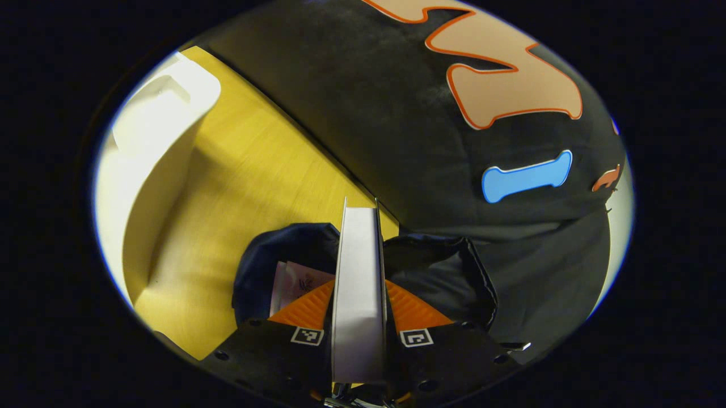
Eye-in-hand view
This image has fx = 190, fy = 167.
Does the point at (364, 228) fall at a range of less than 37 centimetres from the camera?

yes

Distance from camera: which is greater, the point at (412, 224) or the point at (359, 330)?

the point at (412, 224)

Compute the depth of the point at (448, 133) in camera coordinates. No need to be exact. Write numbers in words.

twenty-five centimetres

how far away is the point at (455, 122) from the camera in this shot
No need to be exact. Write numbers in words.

twenty-three centimetres

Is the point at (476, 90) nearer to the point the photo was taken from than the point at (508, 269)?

yes

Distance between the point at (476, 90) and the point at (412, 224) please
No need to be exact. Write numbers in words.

forty-eight centimetres

